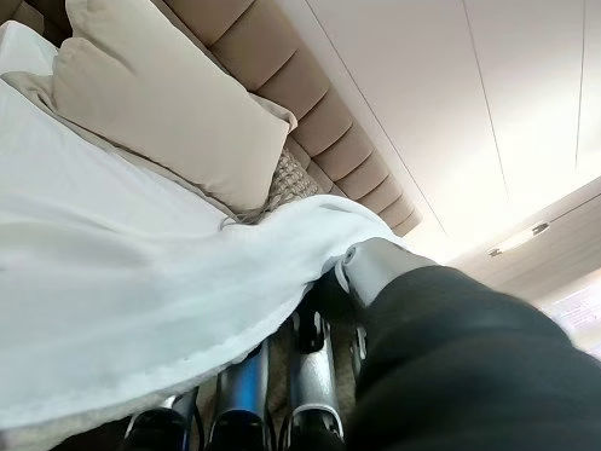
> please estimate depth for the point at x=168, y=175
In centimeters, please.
I'd estimate 79 centimeters.
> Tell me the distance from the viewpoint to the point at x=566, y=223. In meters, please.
The point at x=566, y=223 sits about 2.59 meters away.
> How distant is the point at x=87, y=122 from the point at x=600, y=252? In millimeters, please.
Just about 2969 millimeters.
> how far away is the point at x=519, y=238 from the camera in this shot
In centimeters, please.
I'd estimate 263 centimeters.
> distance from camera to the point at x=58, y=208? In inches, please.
20 inches from the camera.
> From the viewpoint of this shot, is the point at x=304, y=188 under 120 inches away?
yes
